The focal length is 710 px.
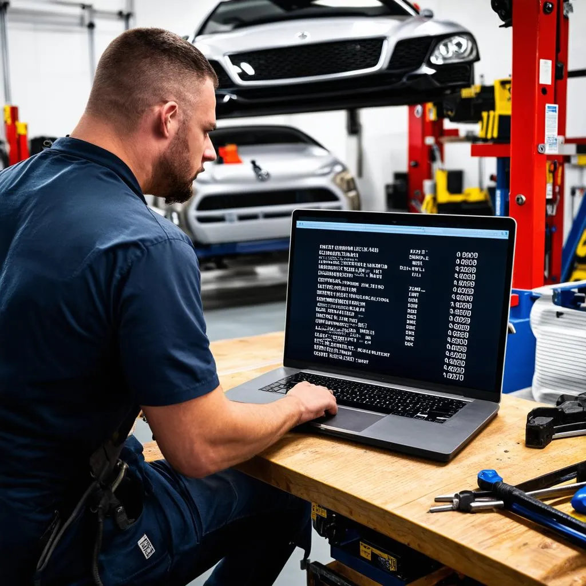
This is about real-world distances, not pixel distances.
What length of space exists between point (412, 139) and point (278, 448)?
6.20 m

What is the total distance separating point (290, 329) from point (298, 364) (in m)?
0.08

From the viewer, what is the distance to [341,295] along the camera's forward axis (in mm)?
1506

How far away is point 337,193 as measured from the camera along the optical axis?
550cm

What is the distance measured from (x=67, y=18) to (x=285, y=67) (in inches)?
217

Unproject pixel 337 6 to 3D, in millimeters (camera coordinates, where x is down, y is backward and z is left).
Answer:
(-1690, -4168, -265)

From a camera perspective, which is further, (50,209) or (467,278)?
(467,278)

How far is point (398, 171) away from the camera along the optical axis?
8289 millimetres

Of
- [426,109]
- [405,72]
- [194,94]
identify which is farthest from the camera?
[426,109]

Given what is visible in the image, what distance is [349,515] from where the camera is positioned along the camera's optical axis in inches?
38.9

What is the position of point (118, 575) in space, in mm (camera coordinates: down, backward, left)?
(447, -1119, 276)

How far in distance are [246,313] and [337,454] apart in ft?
14.0

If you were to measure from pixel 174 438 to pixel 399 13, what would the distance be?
3582mm

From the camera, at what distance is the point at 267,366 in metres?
1.67

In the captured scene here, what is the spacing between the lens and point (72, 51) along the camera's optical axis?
8.32m

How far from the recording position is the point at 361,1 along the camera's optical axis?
4168 mm

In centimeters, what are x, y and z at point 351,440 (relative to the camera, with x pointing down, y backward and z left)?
(25, -118, -10)

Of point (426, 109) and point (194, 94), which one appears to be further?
point (426, 109)

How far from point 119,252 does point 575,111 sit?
253 inches

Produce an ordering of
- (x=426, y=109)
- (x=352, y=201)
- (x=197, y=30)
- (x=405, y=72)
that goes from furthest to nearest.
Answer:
(x=426, y=109) > (x=352, y=201) > (x=197, y=30) > (x=405, y=72)

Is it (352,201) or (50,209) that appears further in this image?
(352,201)

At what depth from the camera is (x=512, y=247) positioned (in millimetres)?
1304

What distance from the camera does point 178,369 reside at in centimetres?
98
